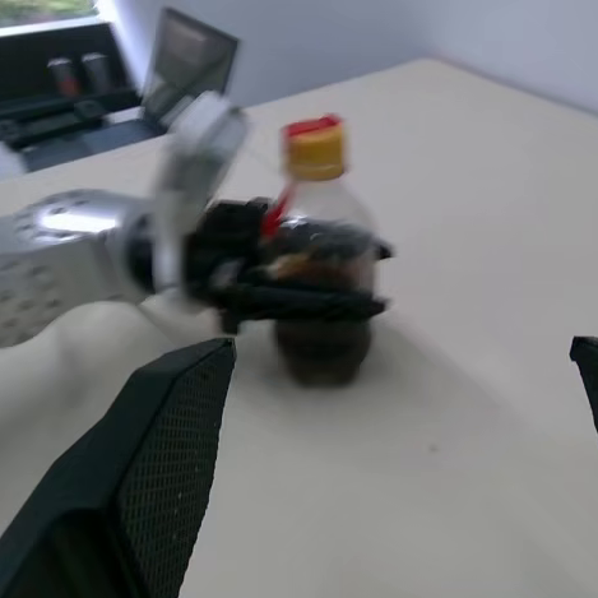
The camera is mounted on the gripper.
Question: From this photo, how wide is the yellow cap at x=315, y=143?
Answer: approx. 1.2 in

